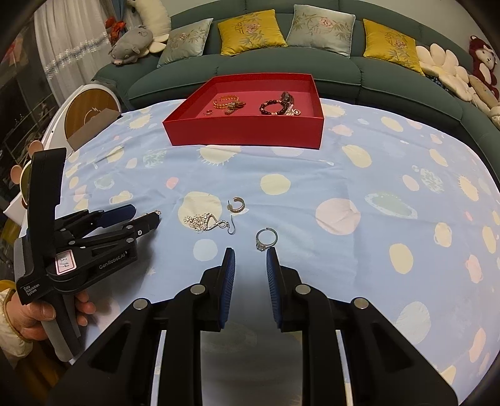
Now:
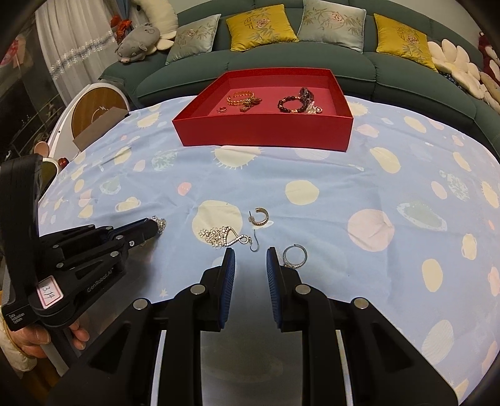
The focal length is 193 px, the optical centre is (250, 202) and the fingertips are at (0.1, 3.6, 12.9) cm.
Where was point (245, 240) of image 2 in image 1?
[224, 224]
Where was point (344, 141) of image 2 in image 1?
[316, 139]
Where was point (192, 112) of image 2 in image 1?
[180, 114]
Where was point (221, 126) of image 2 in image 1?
[206, 128]
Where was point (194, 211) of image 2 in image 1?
[180, 202]
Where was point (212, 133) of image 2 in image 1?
[198, 134]
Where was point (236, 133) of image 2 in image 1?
[220, 133]
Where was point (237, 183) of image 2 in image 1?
[218, 177]
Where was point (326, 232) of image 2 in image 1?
[295, 217]
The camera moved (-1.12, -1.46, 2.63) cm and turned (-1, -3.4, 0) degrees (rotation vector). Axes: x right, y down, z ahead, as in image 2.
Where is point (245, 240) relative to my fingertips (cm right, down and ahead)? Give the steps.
Match in image 1: (224, 224)
Lens distortion: small
With the camera's turn undone = (224, 224) rotated by (1, 3.4, 0) degrees = (236, 220)
Shift in y = 220 − 240 = -20 px
Pixels from centre = 220 − 202 = 18 px
Depth = (focal length × move down − pixels from centre × move ahead) / shift = (193 × (-1.46) − 18 × 2.63) / (-20) = (-281.78 − 47.34) / (-20) = -329.12 / (-20) = 16.5 cm
Right of the camera = (x − centre x) × depth / focal length = (245 − 250) × 16.5 / 193 = -0.4 cm
Down from the camera = (y − centre y) × depth / focal length = (240 − 202) × 16.5 / 193 = 3.2 cm
From the fingertips = (right, down, depth) − fingertips = (-0.4, 3.2, 16.5) − (0.1, 3.6, 12.9) = (-0.5, -0.4, 3.6) cm
Between the fingers? no
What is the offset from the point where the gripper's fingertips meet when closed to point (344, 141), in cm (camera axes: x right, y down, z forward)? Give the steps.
Match in image 1: (316, 139)
Lens distortion: too large to triangulate
Depth ≈ 20.8 cm
Right of the camera ≈ 11.5 cm
Down from the camera ≈ -7.6 cm
From the fingertips = (right, down, depth) − fingertips = (11.5, -7.6, 20.8) − (0.1, 3.6, 12.9) = (11.4, -11.2, 7.9) cm
Between the fingers? no
